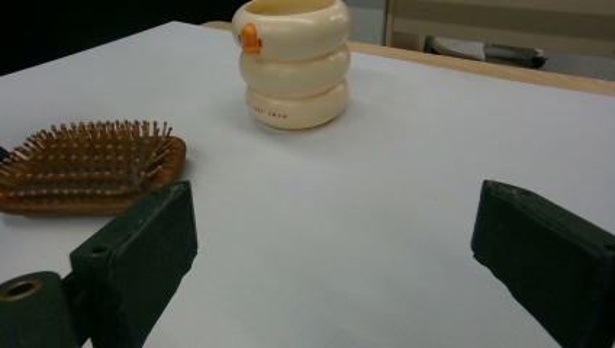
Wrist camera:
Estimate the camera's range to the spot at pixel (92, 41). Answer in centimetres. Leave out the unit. 124.0
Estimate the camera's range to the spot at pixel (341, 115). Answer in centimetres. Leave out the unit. 31.3
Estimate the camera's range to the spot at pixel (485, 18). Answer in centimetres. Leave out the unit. 119.7
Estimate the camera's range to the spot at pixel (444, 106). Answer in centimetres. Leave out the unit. 31.4
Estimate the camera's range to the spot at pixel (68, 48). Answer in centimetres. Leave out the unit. 118.7
